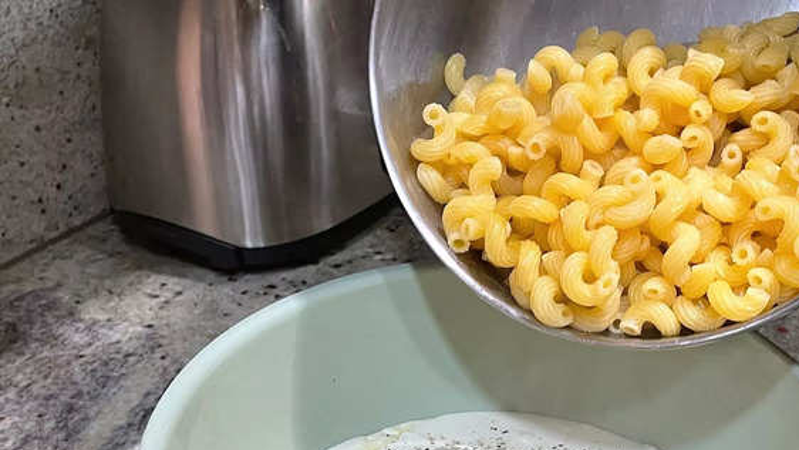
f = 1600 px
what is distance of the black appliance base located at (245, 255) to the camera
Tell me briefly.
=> Depth: 0.743 meters.
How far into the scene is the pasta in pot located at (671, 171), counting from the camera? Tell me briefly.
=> Roughly 0.613 meters.
